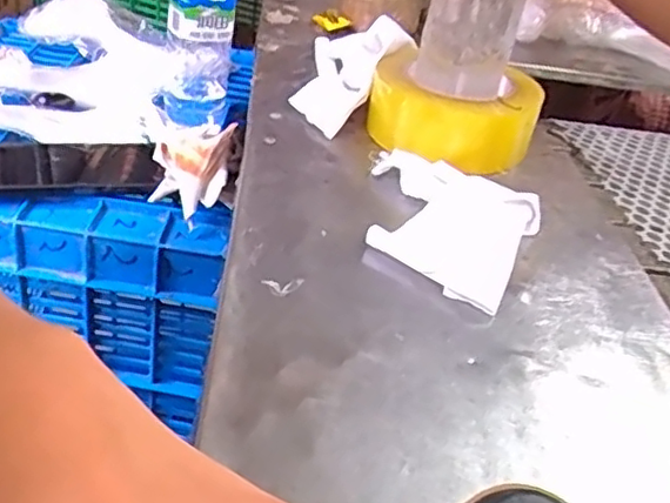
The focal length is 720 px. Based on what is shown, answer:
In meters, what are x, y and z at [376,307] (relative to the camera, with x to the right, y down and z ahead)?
(0.022, 0.030, 0.383)

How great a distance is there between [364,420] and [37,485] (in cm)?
16.7

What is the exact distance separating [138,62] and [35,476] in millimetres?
740

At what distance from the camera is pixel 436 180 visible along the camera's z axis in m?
0.492

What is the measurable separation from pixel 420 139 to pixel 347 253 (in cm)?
16.1

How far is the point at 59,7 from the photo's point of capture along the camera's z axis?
0.900 metres

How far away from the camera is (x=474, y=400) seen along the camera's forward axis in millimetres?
328

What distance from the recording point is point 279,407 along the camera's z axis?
31.3 cm

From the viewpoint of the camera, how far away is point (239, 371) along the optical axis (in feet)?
1.066

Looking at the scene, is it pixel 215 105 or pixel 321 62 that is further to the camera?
pixel 215 105

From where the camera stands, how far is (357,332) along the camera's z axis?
14.07 inches

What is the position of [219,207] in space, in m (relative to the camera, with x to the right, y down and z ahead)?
(-0.099, -0.038, 0.606)

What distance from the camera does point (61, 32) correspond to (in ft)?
2.883

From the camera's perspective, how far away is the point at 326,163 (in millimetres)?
511

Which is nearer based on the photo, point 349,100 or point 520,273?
point 520,273

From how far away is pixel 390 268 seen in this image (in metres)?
0.412

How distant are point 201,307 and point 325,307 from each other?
0.246m

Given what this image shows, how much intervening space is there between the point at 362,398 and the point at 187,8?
0.483 m

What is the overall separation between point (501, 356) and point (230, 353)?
0.132 metres

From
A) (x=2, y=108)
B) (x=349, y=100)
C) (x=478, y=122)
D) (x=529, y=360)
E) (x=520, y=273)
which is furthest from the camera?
(x=2, y=108)

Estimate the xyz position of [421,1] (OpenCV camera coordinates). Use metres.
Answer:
(0.086, -0.251, 0.731)

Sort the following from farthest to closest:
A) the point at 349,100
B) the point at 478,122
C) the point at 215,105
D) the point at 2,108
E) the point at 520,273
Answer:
1. the point at 215,105
2. the point at 2,108
3. the point at 349,100
4. the point at 478,122
5. the point at 520,273

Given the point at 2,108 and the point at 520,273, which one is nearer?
the point at 520,273
